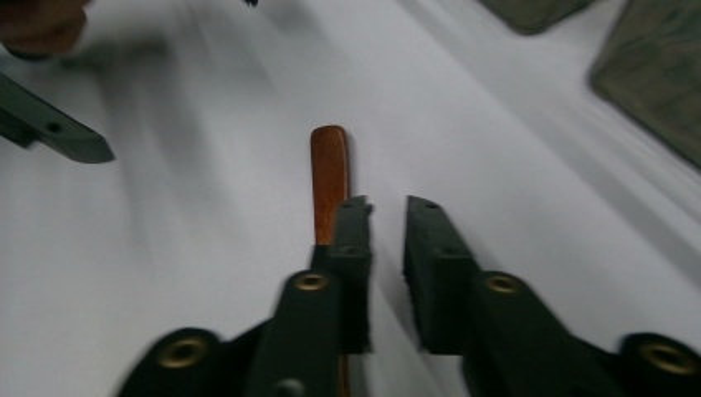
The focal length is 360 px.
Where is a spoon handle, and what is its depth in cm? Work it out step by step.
Position in the image: (329, 169)
Edges: (313, 186), (349, 186)
Apparent span = 349 - 313 = 36 px
True span ≈ 1.5 cm
Distance from the camera = focal length * true span / apparent span = 360 * 1.5 / 36 = 15.0 cm
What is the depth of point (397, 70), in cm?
17.1
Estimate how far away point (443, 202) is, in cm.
13.5
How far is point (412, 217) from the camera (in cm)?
9.4
